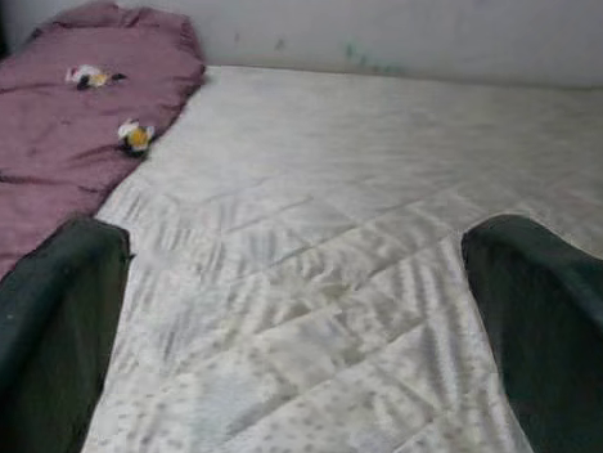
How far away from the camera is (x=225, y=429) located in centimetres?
49.2

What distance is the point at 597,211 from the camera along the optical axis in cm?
86.0

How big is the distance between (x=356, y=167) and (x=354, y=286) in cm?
31.8

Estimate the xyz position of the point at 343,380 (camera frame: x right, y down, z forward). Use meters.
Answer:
(0.042, 0.156, 0.549)

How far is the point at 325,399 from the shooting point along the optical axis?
52.8 centimetres

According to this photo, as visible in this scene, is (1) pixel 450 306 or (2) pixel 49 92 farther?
(2) pixel 49 92

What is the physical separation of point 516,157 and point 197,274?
65.7 centimetres

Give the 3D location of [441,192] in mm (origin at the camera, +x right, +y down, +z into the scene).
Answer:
(227, -56, 878)

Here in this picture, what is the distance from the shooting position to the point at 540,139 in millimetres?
1079

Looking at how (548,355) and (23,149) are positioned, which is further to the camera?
(23,149)

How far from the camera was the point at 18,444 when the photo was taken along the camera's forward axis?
2.44 inches

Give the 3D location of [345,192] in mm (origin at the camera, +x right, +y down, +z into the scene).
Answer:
(69, -56, 858)

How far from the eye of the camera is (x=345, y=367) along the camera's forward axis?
56.4 centimetres

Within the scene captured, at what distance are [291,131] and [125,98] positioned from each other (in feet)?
1.151

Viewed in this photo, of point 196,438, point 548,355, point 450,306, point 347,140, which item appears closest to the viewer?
point 548,355

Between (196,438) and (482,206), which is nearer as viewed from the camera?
(196,438)

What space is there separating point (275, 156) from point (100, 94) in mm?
422

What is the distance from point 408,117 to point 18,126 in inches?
30.60

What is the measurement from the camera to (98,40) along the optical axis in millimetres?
1210

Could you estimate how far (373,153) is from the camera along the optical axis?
980mm

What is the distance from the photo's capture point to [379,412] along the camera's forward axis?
52.2 centimetres

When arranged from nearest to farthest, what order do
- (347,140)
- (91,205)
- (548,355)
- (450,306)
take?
(548,355)
(450,306)
(91,205)
(347,140)

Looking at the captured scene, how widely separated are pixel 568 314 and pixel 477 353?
55.4 centimetres
